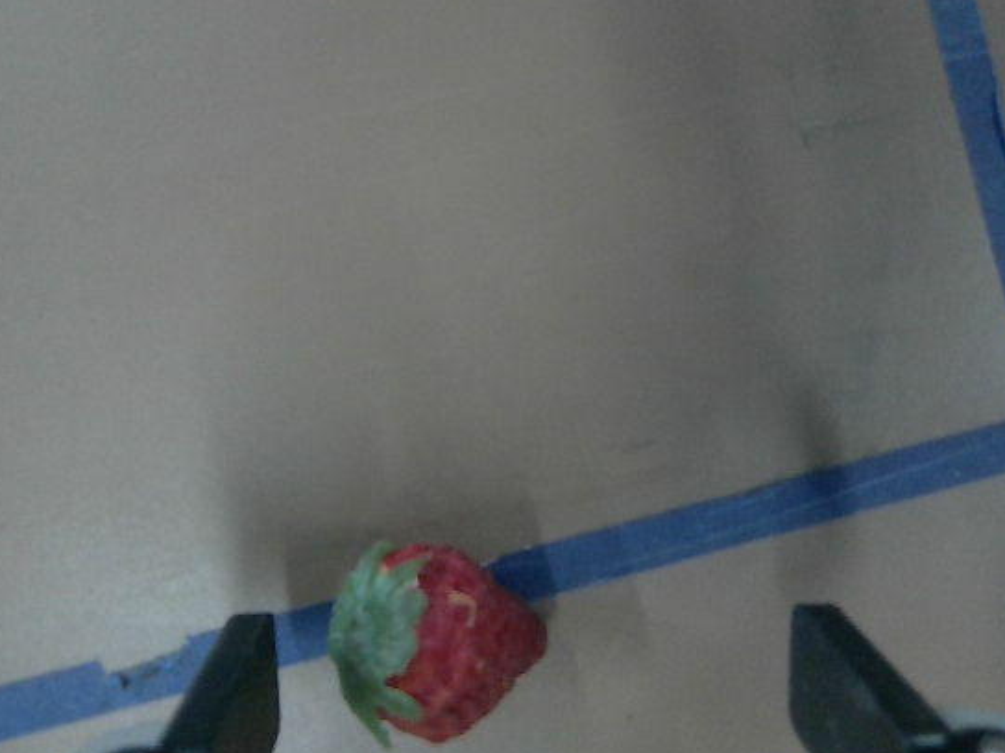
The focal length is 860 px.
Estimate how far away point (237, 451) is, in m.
0.159
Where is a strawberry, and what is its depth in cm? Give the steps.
Pixel: (433, 641)
Endpoints: (349, 576), (493, 710)
Apparent size = √((493 − 349)² + (710 − 576)²) = 197 px
Physical size ≈ 3.2 cm
Distance = focal length × physical size ÷ apparent size = 860 × 3.2 ÷ 197 = 14.0 cm
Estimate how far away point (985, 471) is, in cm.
16.8
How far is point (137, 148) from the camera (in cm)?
16.0
